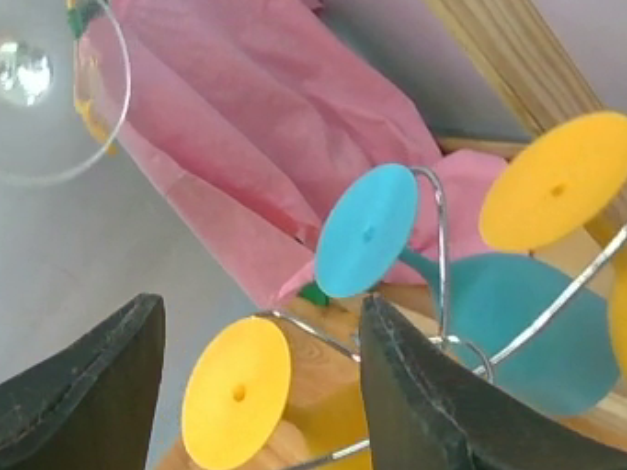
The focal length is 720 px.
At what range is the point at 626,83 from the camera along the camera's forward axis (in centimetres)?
67.2

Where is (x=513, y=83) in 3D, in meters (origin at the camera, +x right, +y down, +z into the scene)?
(0.116, -0.088, 0.417)

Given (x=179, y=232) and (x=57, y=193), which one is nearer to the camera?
(x=57, y=193)

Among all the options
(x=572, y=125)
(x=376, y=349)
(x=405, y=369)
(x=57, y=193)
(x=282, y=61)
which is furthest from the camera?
(x=57, y=193)

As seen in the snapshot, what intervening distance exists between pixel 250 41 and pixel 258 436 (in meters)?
0.583

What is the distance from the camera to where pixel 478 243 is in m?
0.782

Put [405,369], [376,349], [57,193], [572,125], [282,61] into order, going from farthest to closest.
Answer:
[57,193] > [282,61] > [572,125] > [376,349] > [405,369]

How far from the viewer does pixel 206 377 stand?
0.368m

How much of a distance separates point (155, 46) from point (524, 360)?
1.530 ft

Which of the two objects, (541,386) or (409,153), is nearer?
(541,386)

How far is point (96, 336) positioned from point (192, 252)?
2.980 feet

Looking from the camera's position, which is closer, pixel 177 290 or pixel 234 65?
pixel 234 65

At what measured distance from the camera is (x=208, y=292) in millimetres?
1037

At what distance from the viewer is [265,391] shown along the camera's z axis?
332 millimetres

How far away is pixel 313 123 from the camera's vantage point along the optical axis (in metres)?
0.833

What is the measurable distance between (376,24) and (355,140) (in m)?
0.145

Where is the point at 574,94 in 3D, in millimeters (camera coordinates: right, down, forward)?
(160, -87, 443)

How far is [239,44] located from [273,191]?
18.7 centimetres

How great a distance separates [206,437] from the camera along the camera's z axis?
0.346 meters

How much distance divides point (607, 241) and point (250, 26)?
620 millimetres

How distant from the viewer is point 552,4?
64.4cm

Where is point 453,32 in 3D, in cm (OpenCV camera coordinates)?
(7.8, -11.4, 40.0)

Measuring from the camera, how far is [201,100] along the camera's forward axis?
2.274ft
